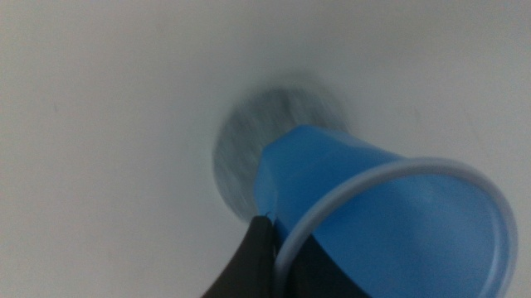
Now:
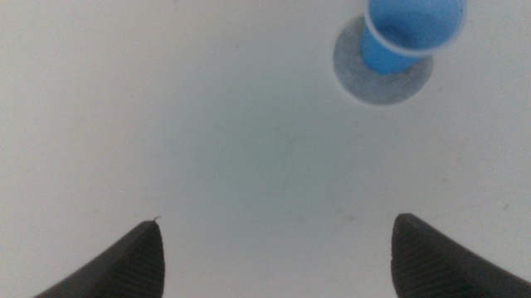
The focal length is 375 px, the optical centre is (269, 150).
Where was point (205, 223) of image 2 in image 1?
out of view
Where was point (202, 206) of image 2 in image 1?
out of view
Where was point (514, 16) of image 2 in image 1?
[459, 122]
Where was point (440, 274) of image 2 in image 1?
on the gripper
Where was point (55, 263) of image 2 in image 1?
out of view
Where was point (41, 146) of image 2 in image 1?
out of view
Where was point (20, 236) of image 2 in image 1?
out of view
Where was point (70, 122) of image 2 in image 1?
out of view
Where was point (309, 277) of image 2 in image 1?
out of view
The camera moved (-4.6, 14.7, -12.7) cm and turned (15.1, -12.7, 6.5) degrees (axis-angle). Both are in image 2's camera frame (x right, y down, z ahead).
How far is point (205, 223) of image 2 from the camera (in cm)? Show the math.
Same point in image 1: out of view, so can't triangulate
Depth ≈ 33.4 cm
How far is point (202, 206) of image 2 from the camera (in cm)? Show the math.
Same point in image 1: out of view, so can't triangulate
Depth ≈ 33.6 cm
